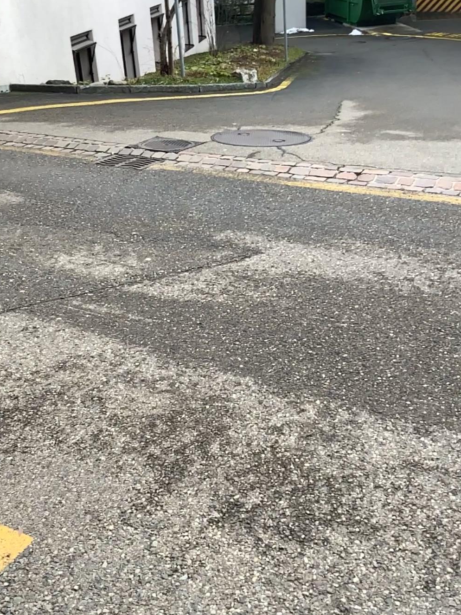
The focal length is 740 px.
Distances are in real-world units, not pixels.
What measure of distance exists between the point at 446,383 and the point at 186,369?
109 centimetres

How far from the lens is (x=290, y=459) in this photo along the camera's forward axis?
259 centimetres

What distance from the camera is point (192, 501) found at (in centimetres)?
239

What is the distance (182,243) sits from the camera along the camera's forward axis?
4.55 meters

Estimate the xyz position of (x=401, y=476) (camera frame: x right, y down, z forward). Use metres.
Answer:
(0.58, 0.57, 2.49)

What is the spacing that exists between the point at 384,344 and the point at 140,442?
1258 mm

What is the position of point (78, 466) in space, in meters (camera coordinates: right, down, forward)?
(-0.53, 0.55, 2.56)

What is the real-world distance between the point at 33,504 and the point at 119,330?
1250mm

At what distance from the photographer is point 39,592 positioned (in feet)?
6.71

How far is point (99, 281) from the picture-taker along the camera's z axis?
159 inches

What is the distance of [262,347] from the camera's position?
333 centimetres

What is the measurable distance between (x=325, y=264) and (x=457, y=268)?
0.73 meters

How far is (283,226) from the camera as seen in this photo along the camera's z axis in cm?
479

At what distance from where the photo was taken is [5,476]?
2.51m

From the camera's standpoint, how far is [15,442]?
2.69 meters

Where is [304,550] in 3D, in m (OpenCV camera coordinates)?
(0.22, 0.72, 2.19)
